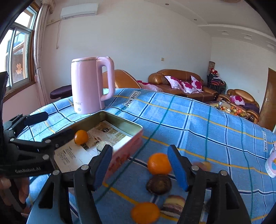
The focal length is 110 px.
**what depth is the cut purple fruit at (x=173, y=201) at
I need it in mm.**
Depth: 108 millimeters.

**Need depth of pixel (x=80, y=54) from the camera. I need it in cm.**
161.3 centimeters, roughly.

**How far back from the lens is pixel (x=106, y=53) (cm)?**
Roughly 184.8 centimeters from the viewpoint.

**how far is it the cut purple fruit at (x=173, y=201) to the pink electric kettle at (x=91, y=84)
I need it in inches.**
Best guess: 15.8 inches.

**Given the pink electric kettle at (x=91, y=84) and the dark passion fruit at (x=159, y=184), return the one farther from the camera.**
The pink electric kettle is further.

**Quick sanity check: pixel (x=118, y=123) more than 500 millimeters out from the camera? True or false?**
false

